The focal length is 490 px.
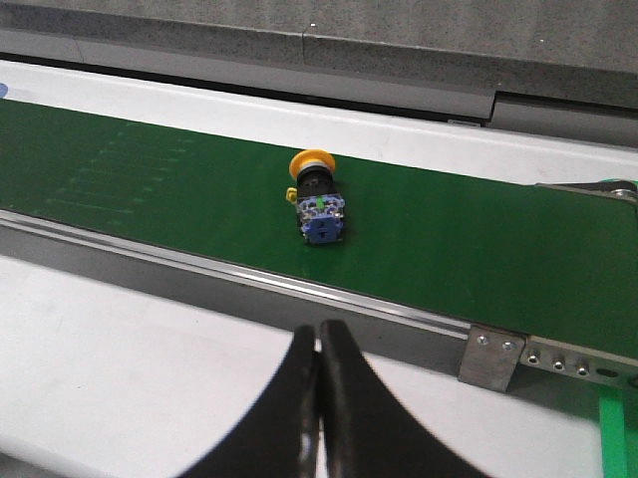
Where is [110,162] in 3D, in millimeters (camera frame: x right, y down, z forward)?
(-186, -58, 446)

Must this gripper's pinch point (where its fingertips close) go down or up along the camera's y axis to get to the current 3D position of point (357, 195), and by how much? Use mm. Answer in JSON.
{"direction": "up", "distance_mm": 58}

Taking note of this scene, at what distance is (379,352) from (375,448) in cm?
32.0

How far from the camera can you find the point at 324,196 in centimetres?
36.0

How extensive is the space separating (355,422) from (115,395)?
336 millimetres

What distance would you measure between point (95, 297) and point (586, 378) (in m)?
0.376

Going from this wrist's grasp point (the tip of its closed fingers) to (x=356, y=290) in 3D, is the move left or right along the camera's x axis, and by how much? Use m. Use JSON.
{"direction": "right", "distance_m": 0.025}

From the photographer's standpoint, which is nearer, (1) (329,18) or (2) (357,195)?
(2) (357,195)

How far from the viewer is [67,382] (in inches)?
14.40

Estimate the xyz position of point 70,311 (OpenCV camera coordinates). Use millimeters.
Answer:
(-205, 70, 413)

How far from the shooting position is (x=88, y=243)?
396mm

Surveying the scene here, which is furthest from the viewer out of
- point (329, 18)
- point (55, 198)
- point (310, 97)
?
point (310, 97)

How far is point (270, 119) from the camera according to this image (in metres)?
0.610

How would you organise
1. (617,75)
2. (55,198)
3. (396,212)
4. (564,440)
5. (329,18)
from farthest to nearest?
(329,18)
(617,75)
(55,198)
(396,212)
(564,440)

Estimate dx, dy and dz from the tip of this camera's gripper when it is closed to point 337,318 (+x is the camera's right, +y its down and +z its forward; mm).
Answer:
(13, 36, 248)

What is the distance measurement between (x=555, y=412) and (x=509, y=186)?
172mm

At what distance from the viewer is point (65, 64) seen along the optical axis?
73.6 cm

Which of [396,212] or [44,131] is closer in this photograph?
[396,212]

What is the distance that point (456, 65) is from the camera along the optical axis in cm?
52.4

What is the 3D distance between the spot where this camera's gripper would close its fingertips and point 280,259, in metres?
0.242

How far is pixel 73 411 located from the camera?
0.350 metres

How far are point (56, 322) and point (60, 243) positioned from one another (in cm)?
6.4

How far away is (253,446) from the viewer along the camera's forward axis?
0.220 feet

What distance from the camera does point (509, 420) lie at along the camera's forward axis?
33.5 cm

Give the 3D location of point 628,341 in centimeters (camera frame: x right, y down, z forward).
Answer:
(18.8, 6.8, 29.7)

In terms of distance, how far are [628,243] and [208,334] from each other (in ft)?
1.051
